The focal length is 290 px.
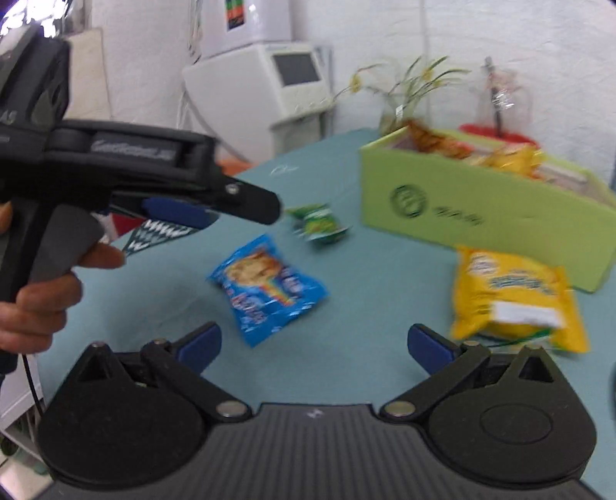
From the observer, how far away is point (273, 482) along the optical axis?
36mm

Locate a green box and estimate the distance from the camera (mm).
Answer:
[481,215], 234 mm

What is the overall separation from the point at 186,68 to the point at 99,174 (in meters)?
0.961

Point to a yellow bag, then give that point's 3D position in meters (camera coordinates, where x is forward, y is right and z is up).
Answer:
(515, 298), at (0.168, 0.141, -0.031)

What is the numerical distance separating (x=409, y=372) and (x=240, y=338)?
123 mm

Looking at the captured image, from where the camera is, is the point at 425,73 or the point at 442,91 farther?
the point at 442,91

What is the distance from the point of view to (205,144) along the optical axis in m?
0.092

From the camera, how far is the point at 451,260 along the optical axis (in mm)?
258

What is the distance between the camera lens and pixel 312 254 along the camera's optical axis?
28.4 centimetres

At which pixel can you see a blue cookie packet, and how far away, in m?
[265, 287], 0.215 m

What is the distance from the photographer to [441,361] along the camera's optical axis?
9.8cm

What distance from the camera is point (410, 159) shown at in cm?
24.7

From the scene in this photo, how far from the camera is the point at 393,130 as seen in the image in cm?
60.1

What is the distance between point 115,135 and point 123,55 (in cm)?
102.9

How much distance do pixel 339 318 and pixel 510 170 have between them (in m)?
0.219

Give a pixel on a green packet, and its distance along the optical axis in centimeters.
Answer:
(319, 225), 27.8 centimeters

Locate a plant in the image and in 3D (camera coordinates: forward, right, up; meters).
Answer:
(398,101), at (0.573, 0.185, 0.355)

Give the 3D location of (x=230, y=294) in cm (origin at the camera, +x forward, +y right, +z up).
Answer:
(21.5, -6.8, -3.0)

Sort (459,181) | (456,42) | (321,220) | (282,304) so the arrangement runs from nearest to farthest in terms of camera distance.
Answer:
(282,304) → (459,181) → (321,220) → (456,42)

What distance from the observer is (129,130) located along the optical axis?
80mm

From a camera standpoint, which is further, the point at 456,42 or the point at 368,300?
the point at 456,42

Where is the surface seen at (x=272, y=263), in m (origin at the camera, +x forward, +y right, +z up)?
(0.229, -0.037, -0.006)
